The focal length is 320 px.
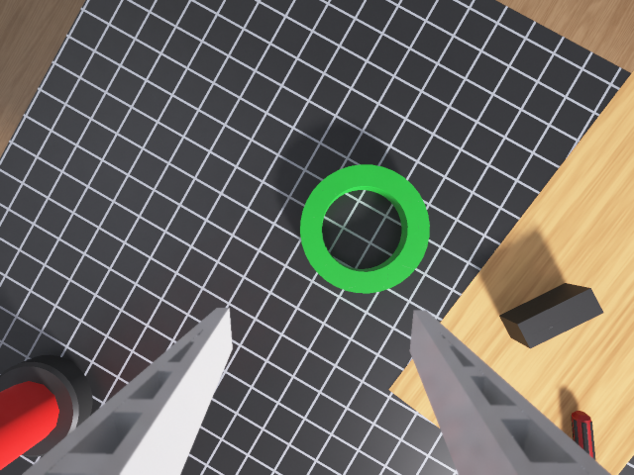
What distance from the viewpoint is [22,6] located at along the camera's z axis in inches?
46.72

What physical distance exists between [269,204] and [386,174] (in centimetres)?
11.3

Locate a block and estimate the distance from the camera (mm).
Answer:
(551,314), 270 mm

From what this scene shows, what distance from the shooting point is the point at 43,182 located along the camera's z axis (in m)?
0.32

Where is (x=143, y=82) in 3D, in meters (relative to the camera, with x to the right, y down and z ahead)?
(-0.170, -0.152, 0.311)

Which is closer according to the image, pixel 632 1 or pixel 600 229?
pixel 600 229

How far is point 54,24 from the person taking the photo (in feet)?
3.88

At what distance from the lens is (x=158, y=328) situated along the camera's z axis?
31.3 cm

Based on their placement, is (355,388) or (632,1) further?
(632,1)

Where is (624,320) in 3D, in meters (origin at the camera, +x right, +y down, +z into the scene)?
(0.286, 0.077, 0.296)

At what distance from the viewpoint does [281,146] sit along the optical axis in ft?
1.01

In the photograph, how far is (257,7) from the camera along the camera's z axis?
30.7 cm

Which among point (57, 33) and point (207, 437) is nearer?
point (207, 437)

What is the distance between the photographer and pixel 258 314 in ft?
1.01

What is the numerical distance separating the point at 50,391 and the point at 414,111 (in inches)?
16.94

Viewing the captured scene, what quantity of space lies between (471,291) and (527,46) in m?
0.24

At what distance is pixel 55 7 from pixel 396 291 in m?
1.64

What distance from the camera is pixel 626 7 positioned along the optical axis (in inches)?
43.67
